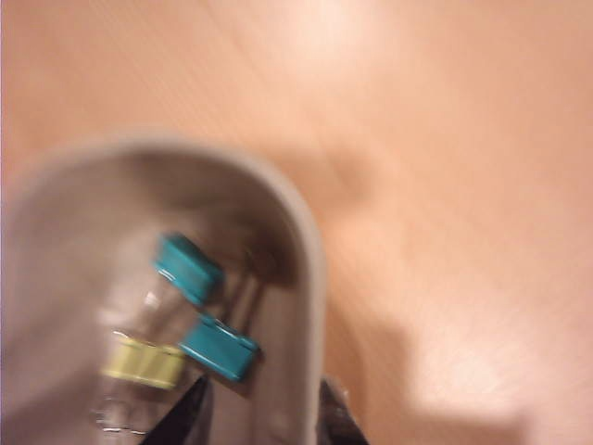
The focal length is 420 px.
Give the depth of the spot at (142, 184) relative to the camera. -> 14.9 cm
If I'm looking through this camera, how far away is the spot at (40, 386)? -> 15.3 cm
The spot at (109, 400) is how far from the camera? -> 17.1 cm
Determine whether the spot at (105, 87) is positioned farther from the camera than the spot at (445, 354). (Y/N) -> Y
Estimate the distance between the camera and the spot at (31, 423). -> 14.9 cm
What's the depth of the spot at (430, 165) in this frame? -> 15.9 cm
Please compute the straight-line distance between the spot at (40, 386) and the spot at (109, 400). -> 2.8 cm
